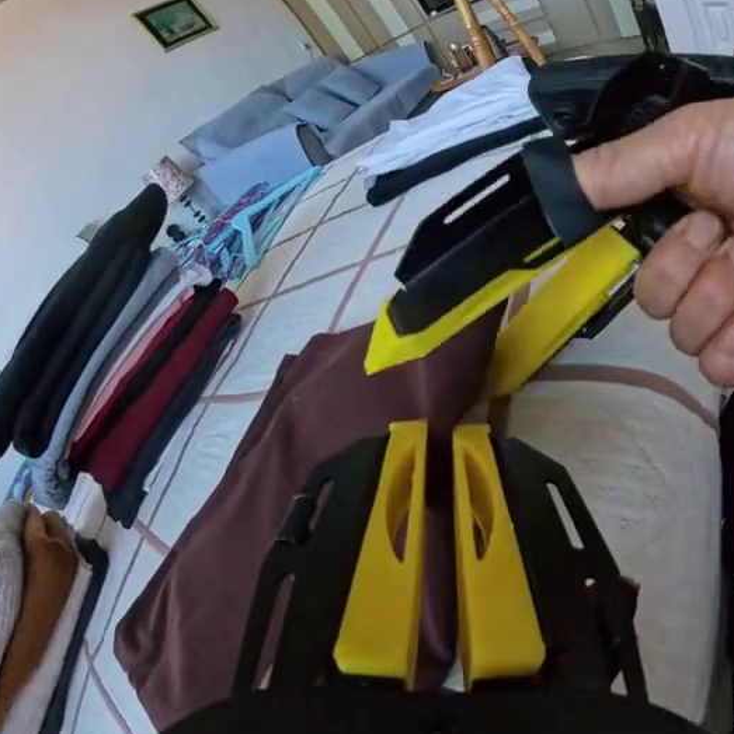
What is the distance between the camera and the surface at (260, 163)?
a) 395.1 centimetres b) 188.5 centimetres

b

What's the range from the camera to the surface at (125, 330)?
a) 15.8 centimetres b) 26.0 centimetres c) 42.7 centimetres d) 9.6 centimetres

c

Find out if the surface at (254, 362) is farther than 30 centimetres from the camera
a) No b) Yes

b

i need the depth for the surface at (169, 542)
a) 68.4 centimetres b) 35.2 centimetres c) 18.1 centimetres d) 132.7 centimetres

b

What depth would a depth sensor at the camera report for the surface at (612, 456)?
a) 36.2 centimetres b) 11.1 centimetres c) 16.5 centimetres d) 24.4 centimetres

c

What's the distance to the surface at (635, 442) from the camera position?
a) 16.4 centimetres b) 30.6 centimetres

a

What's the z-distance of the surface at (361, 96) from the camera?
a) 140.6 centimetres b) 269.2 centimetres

b

